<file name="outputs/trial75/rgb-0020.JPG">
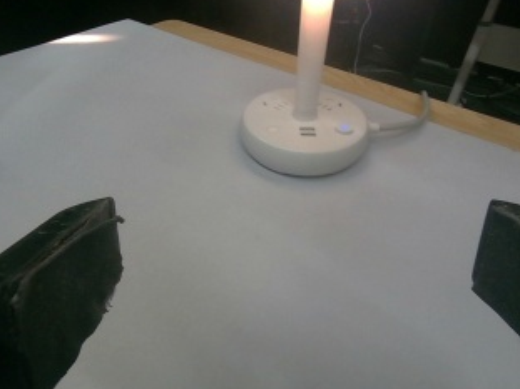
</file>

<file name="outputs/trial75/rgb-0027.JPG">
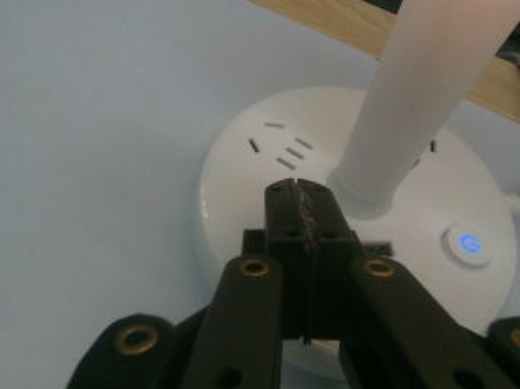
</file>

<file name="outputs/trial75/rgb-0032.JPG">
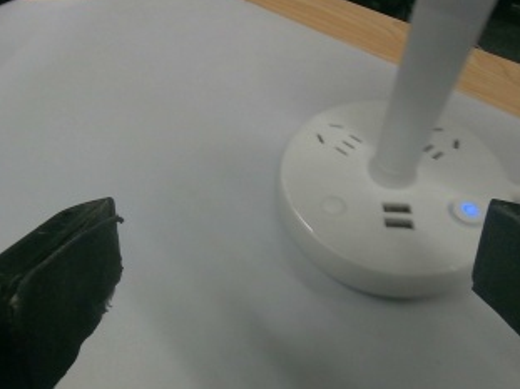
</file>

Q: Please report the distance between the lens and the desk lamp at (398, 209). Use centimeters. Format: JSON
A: {"answer_cm": 17.4}
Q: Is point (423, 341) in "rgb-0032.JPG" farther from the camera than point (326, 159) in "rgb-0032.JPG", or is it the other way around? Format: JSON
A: {"answer": "point (326, 159) in \"rgb-0032.JPG\""}
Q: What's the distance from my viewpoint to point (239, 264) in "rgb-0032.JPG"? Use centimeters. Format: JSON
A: {"answer_cm": 19.3}
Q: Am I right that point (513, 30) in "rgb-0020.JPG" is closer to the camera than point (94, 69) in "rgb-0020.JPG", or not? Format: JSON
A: {"answer": false}
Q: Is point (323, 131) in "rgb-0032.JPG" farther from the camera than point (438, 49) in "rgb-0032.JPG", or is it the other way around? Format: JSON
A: {"answer": "point (323, 131) in \"rgb-0032.JPG\""}
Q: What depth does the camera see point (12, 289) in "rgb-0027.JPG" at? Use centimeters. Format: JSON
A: {"answer_cm": 13.0}
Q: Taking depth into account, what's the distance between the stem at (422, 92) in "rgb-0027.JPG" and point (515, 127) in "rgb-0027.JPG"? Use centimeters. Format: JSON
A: {"answer_cm": 16.3}
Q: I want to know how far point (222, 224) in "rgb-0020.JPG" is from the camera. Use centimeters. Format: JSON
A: {"answer_cm": 27.4}
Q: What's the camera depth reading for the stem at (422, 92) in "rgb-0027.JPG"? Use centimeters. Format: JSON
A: {"answer_cm": 8.3}
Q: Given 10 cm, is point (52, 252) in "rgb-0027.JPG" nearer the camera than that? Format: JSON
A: {"answer": false}
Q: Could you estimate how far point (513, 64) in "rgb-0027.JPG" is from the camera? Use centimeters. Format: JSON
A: {"answer_cm": 27.9}
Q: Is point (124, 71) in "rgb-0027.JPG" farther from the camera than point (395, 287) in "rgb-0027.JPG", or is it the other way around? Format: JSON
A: {"answer": "point (124, 71) in \"rgb-0027.JPG\""}
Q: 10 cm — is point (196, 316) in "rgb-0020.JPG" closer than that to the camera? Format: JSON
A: {"answer": false}
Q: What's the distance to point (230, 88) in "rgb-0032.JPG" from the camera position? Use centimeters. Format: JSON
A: {"answer_cm": 28.0}
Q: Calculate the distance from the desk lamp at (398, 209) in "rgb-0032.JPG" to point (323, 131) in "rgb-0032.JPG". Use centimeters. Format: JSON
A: {"answer_cm": 6.3}
